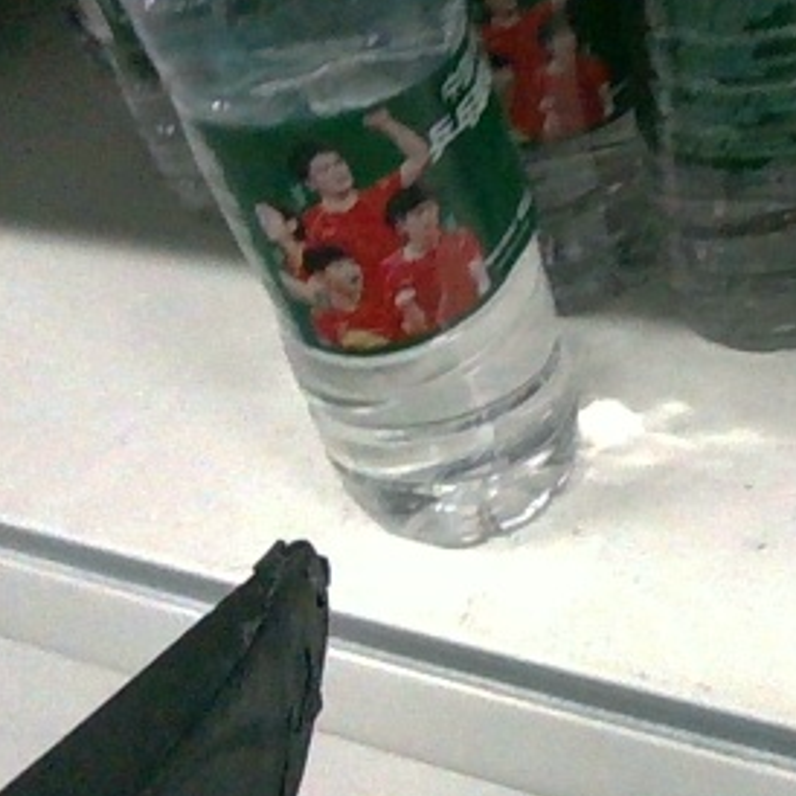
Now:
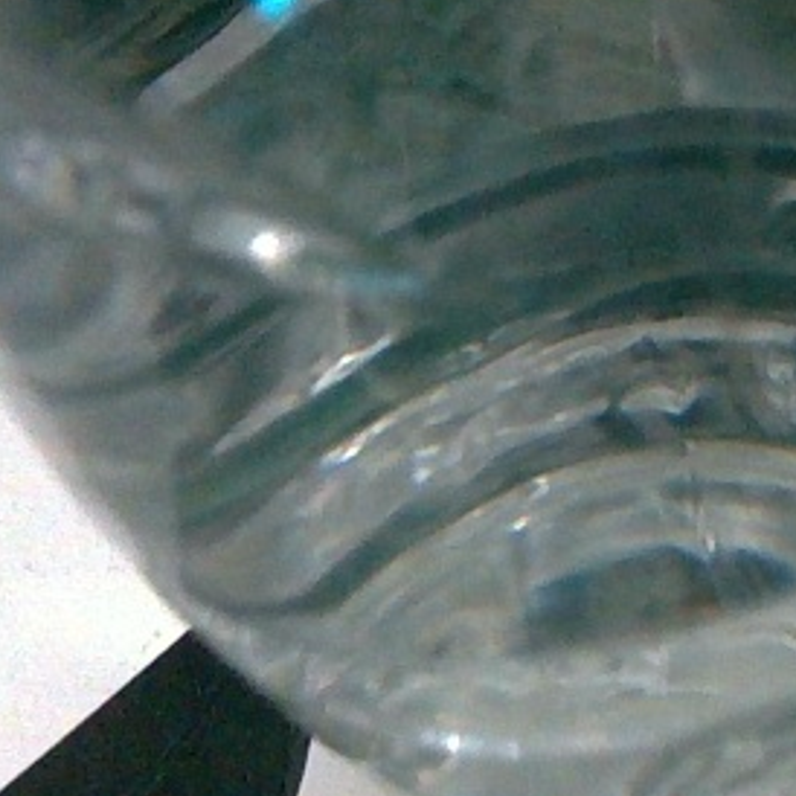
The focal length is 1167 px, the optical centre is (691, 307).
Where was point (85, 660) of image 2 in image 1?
[103, 407]
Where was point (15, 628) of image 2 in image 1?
[66, 394]
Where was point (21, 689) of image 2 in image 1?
[64, 421]
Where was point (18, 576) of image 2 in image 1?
[73, 370]
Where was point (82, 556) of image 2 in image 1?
[112, 360]
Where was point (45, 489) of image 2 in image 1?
[96, 329]
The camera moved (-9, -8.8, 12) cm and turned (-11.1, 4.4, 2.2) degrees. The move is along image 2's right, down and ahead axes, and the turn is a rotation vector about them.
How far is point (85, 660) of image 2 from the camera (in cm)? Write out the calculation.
Match in image 1: (103, 407)
Lens distortion: small
Corrected for the turn = (103, 407) rotated by (11.1, -4.4, -2.2) degrees = (-14, 205)
Disparity in y = 205 - 660 = -455 px
Pixels from centre = 205 - 307 = -102 px
Depth = (focal length × move down - pixels from centre × move ahead) / disparity = (1167 × (-8.8) - (-102) × 12) / (-455) = (-10269.6 - (-1224)) / (-455) = -9045.6 / (-455) = 19.9 cm
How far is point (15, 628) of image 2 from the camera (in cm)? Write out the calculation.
Match in image 1: (66, 394)
Lens distortion: small
Corrected for the turn = (66, 394) rotated by (11.1, -4.4, -2.2) degrees = (-57, 193)
Disparity in y = 193 - 628 = -435 px
Pixels from centre = 193 - 307 = -114 px
Depth = (focal length × move down - pixels from centre × move ahead) / disparity = (1167 × (-8.8) - (-114) × 12) / (-435) = (-10269.6 - (-1368)) / (-435) = -8901.6 / (-435) = 20.5 cm
